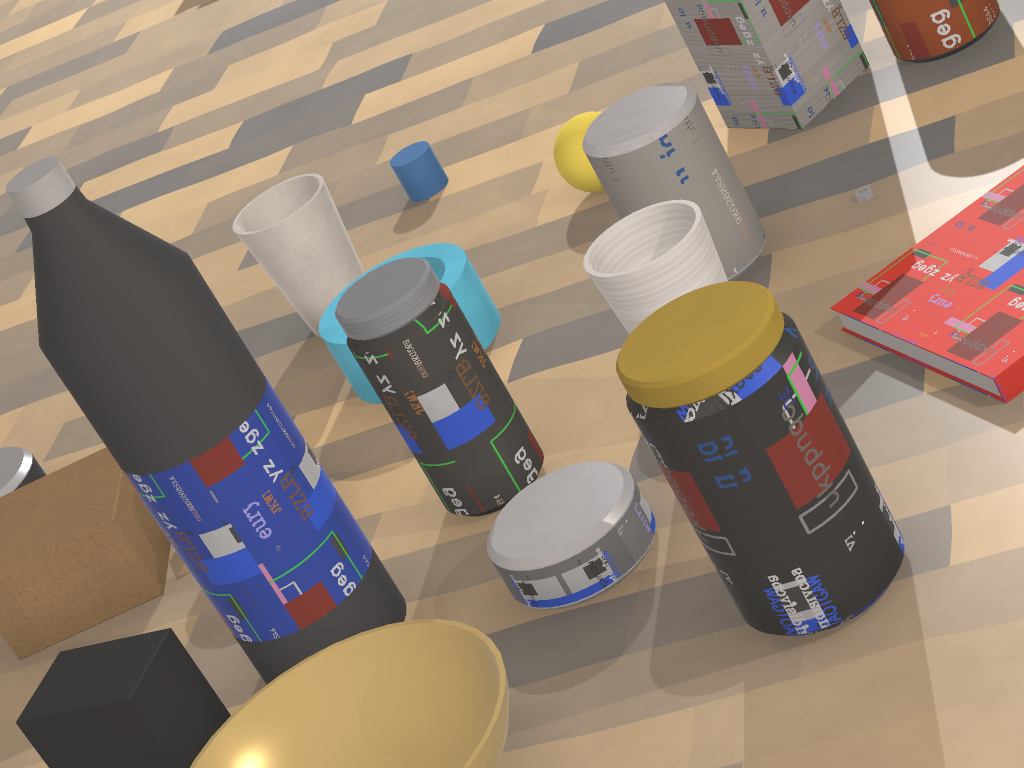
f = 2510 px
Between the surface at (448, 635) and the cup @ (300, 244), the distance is 0.49 m.
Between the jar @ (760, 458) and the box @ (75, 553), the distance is 0.53 m.
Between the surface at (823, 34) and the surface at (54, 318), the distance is 0.61 m.
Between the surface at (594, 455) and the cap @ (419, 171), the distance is 0.47 m.
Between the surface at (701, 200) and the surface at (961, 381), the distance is 0.24 m.
